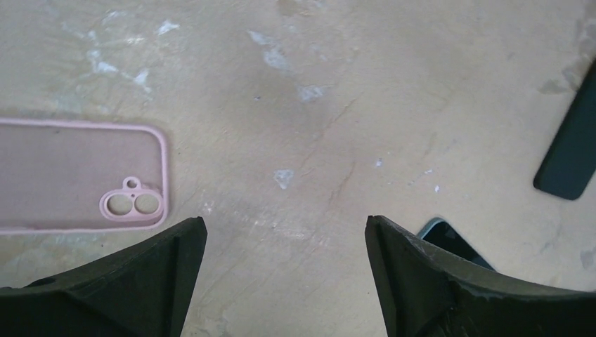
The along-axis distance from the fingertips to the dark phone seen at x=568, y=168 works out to 0.137 m.
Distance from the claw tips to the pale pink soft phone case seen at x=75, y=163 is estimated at 0.160 m.
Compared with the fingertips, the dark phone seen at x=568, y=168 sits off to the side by 0.292 m right.
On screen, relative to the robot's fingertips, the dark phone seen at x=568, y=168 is higher.
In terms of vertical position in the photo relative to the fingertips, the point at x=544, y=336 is further down.
